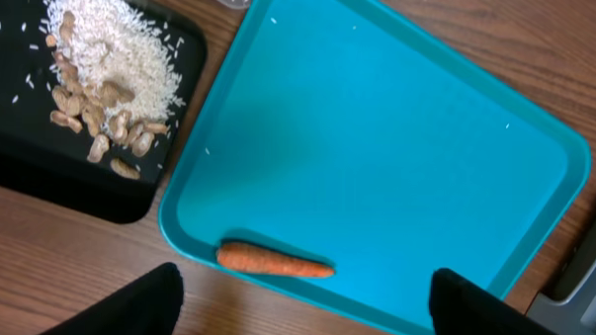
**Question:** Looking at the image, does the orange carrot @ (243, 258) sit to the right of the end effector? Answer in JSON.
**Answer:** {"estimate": false}

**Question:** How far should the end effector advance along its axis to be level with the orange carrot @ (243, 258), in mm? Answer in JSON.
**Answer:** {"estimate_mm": 180}

